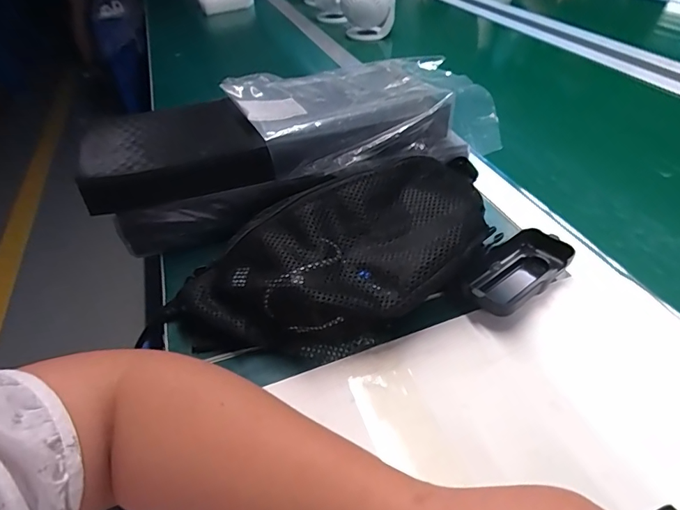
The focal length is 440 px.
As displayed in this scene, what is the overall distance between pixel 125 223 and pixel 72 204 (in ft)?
3.943

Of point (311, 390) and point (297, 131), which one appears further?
point (297, 131)

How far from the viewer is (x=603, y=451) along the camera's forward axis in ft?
0.920

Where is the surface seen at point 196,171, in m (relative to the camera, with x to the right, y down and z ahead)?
(-0.126, -0.073, 0.385)

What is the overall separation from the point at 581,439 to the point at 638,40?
1.685 meters

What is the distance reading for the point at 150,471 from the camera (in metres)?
0.227

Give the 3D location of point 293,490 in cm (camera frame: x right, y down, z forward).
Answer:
(-2.1, 10.9, 20.3)

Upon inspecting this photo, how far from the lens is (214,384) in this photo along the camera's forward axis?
0.246 m

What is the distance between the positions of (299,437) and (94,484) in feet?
0.386

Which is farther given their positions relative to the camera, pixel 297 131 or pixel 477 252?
pixel 297 131

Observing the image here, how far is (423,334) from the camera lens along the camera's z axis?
348 mm

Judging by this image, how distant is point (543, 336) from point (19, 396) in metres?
0.339

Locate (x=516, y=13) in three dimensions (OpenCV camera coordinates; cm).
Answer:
(44.5, -60.8, 110.8)

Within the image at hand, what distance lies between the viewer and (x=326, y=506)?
0.640ft

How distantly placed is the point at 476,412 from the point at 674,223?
2.230 feet

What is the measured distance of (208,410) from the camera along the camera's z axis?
0.231 meters

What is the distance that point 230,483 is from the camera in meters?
0.216

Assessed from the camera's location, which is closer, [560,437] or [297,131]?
[560,437]

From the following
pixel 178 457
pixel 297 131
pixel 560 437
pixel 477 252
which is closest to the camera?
pixel 178 457

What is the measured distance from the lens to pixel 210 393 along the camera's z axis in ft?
0.788

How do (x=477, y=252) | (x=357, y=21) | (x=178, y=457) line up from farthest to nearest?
(x=357, y=21) > (x=477, y=252) > (x=178, y=457)

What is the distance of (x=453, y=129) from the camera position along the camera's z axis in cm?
46.5

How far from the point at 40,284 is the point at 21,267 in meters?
0.088
